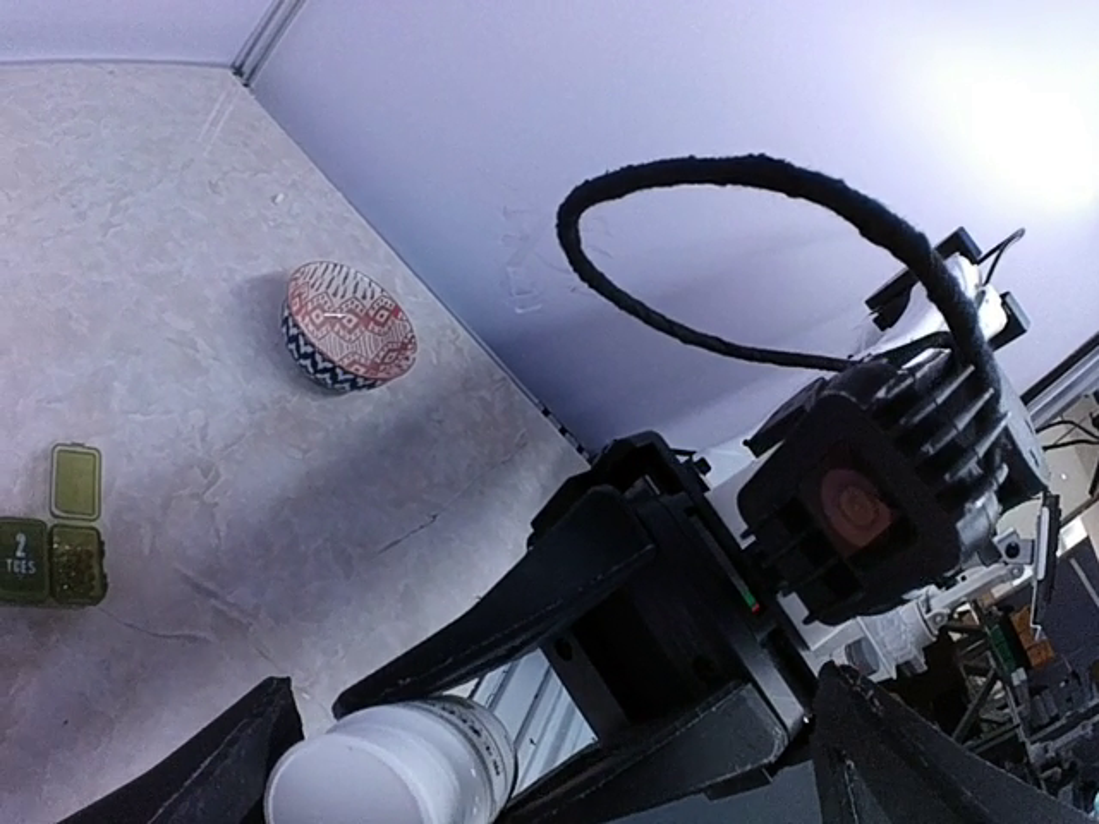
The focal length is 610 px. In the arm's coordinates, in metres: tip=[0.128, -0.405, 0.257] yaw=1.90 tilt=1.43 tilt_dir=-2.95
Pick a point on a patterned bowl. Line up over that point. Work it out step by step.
Patterned bowl: at (349, 333)
Where the gripper would land: (491, 740)
Offset right in the image ≈ -0.023 m
Offset up in the image ≈ 0.387 m
Image right, in the arm's axes = (cos(yaw), sin(yaw)) = (cos(1.90), sin(1.90)) = (-0.323, 0.946)
Image up, in the arm's axes = (-sin(yaw), cos(yaw)) = (-0.946, -0.323)
Move = offset right · image right + offset up · image up = -0.023 · (-0.323, 0.946) + 0.387 · (-0.946, -0.323) = (-0.359, -0.147) m
New position = tip + move = (0.128, -0.405) + (-0.359, -0.147) = (-0.231, -0.552) m
Distance to move = √((-0.359)² + (-0.147)²) = 0.388 m
Lined up before moving (within 0.02 m)? 0.388 ≥ 0.02, so no
